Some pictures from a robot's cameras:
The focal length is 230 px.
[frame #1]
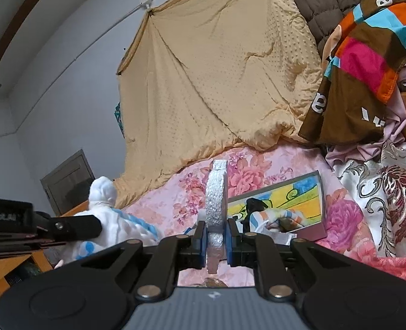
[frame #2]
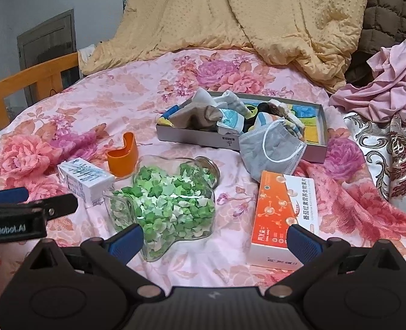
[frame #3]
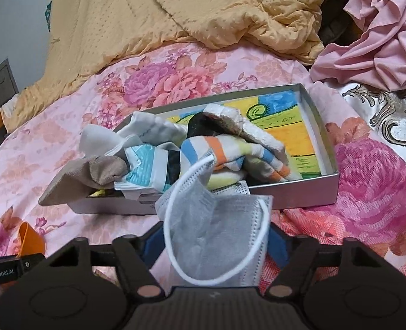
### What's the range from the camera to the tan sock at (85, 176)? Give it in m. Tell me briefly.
Close to 0.2 m.

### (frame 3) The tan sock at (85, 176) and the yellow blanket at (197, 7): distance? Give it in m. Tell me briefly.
Estimated: 0.6 m.

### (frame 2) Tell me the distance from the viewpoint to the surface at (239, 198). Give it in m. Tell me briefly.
Approximately 0.3 m.

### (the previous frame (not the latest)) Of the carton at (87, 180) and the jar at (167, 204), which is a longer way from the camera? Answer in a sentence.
The carton, it's more distant.

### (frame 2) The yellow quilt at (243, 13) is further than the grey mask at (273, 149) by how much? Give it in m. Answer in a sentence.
Depth difference is 0.4 m.

